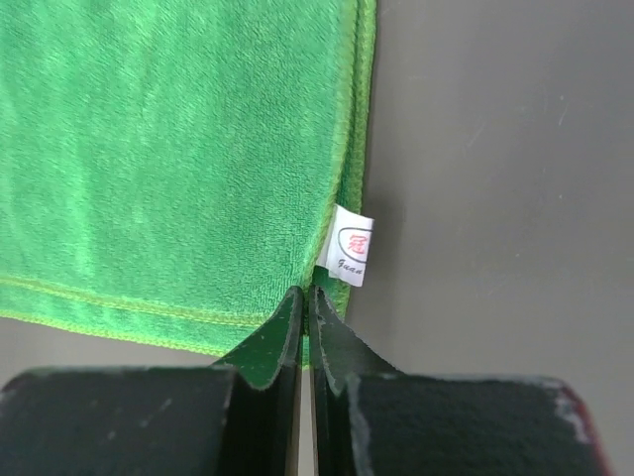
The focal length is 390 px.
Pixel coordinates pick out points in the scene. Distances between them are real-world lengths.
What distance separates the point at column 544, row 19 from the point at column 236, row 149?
Approximately 0.112 meters.

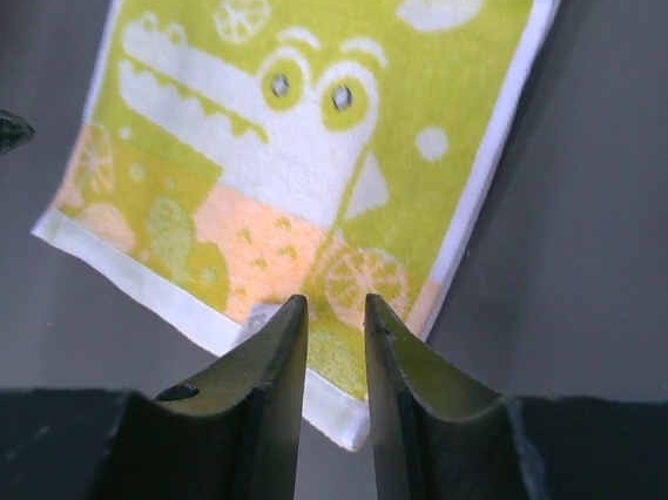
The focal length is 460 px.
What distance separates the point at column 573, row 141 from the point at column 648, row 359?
Approximately 0.081 meters.

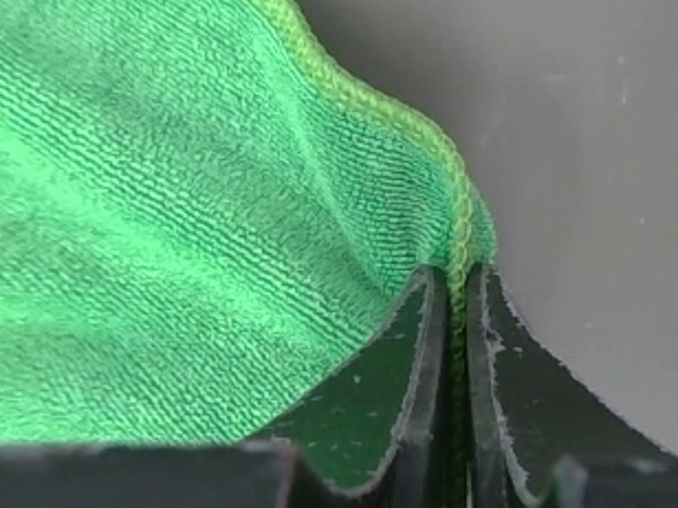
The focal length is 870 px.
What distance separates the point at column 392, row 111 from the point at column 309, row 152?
Approximately 0.019 meters.

